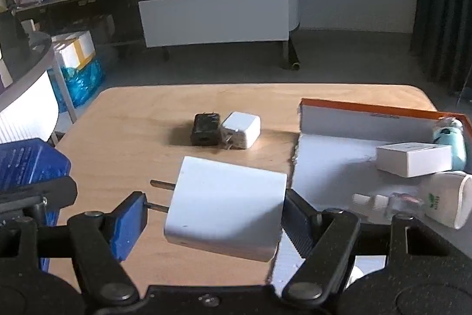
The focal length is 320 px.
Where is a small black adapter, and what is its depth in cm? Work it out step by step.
Location: (207, 129)
Edges: (191, 130), (219, 129)
Apparent size = √((219 - 191)² + (130 - 129)²) = 28 px
Actual size ≈ 3.6 cm
Depth = focal length · actual size / apparent size = 320 · 3.6 / 28 = 41.1 cm
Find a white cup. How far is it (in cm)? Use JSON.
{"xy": [453, 198], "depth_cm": 22.4}
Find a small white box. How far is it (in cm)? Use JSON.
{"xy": [412, 159], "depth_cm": 25.8}
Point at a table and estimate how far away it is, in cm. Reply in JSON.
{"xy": [139, 115], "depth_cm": 48.8}
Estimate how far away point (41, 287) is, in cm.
5.3
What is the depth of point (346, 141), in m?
0.376
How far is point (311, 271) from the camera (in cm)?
6.1
